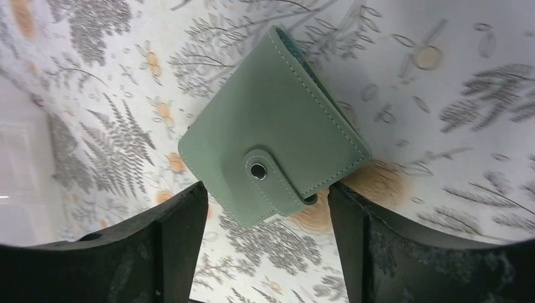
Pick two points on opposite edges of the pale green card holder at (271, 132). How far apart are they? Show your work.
Real size ~ 7.6 cm
Edge pixels: (225, 84), (315, 202)
Size in the image = sqrt((315 - 225)**2 + (202 - 84)**2) = 148 px
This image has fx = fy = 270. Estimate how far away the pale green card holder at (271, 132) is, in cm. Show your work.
Distance = focal length * real size / size in the image = 270 * 7.6 / 148 = 13.9 cm
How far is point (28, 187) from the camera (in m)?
0.334
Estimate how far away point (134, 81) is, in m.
0.209
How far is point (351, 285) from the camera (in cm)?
11.0
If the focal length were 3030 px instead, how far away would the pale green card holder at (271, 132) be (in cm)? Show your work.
Distance = focal length * real size / size in the image = 3030 * 7.6 / 148 = 155.6 cm
